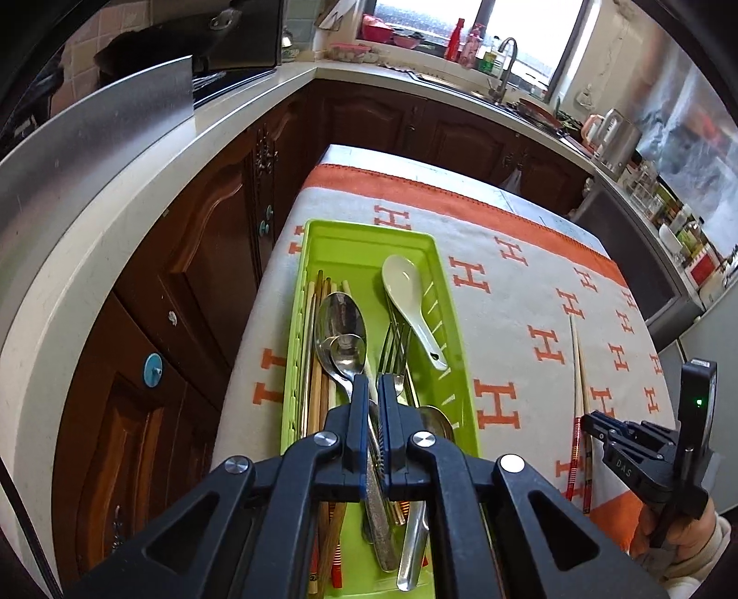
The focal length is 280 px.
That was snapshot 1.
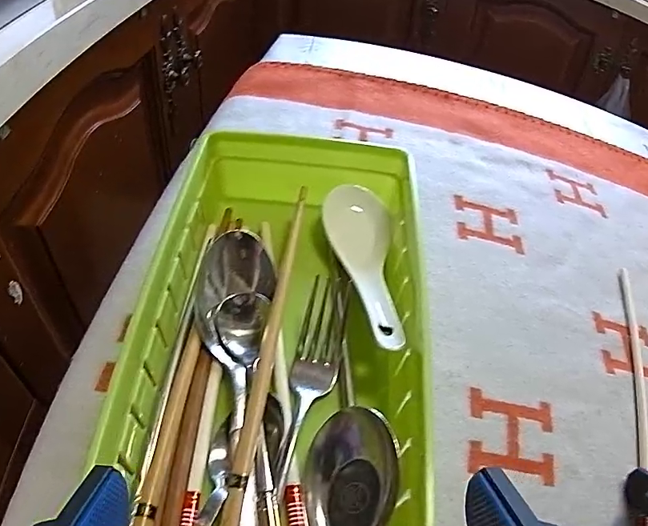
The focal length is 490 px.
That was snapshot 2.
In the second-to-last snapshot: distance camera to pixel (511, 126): 704 millimetres
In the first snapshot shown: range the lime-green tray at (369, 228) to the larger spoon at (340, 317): 93 millimetres
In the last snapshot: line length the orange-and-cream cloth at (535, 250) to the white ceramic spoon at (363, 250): 125 millimetres
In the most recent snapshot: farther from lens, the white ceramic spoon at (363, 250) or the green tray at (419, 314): The white ceramic spoon
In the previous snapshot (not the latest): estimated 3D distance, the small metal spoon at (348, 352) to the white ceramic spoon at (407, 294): 83 millimetres
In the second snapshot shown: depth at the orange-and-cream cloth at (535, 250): 304 millimetres
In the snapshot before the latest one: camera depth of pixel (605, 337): 308 millimetres
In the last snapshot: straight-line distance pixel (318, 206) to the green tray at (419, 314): 122 millimetres
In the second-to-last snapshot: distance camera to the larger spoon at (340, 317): 203 millimetres
